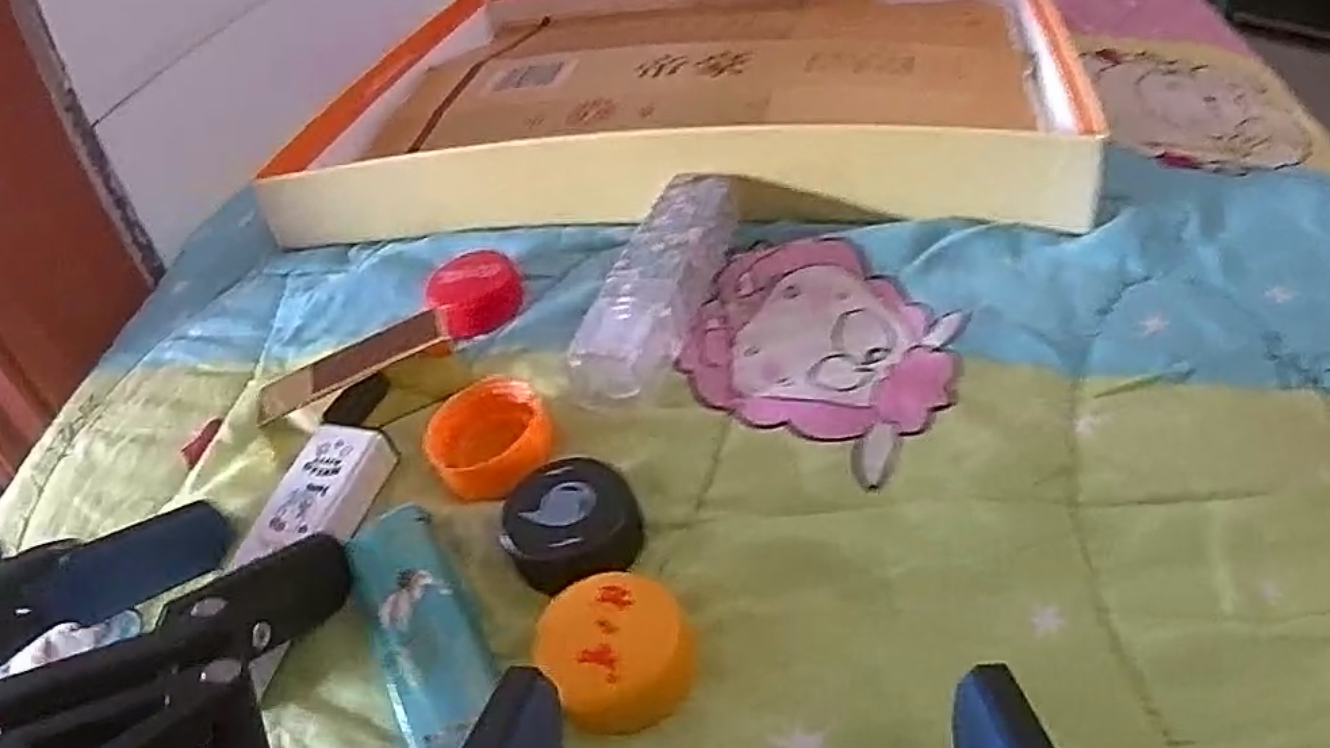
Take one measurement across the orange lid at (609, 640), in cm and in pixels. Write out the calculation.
Physical span ≈ 3.1 cm
Edge pixels: (578, 583), (655, 723)
Span in the image = √((655 - 578)² + (723 - 583)²) = 160 px
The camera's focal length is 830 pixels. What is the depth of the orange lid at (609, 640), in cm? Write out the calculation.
Distance from the camera = focal length · physical span / span in the image = 830 · 3.1 / 160 = 16.1 cm
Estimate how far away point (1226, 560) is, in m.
0.157
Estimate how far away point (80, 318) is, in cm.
26.1
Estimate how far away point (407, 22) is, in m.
0.466
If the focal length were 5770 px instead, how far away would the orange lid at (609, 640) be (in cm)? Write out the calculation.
Distance from the camera = focal length · physical span / span in the image = 5770 · 3.1 / 160 = 111.8 cm
